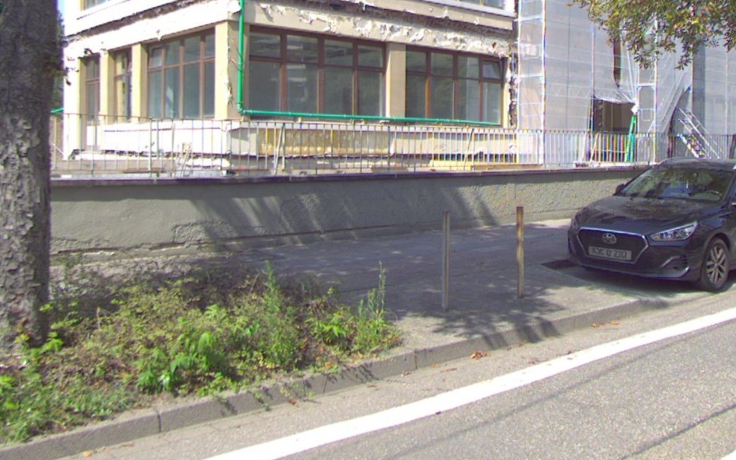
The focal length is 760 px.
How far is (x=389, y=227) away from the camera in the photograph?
1208 centimetres

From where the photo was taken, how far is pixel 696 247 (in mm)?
8561

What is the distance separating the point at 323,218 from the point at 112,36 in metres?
18.3

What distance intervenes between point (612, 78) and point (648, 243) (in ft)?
72.1

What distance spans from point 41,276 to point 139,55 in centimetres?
1785

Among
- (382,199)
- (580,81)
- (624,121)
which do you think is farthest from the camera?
(624,121)

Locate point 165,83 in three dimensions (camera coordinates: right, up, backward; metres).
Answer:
(-6.41, 4.49, -23.78)

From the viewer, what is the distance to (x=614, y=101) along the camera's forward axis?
31395 mm

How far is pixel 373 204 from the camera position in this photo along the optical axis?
38.6 ft

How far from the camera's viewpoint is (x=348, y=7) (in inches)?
889

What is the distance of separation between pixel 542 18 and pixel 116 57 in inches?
600

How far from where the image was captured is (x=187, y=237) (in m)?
9.84

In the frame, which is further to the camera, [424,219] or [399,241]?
[424,219]

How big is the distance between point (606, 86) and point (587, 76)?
127 cm

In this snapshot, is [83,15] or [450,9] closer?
[450,9]

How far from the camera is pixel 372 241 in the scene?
1110 cm

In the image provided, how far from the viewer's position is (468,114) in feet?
96.7

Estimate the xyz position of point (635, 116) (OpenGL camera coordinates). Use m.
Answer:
(10.86, 4.44, -30.21)

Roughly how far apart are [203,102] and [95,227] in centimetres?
1795

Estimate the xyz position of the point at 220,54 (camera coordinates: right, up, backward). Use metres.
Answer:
(-4.02, 4.60, -20.32)

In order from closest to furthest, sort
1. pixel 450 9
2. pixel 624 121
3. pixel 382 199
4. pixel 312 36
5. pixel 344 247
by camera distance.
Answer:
pixel 344 247 < pixel 382 199 < pixel 312 36 < pixel 450 9 < pixel 624 121

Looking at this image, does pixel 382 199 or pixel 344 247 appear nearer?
pixel 344 247

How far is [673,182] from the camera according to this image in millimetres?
10927
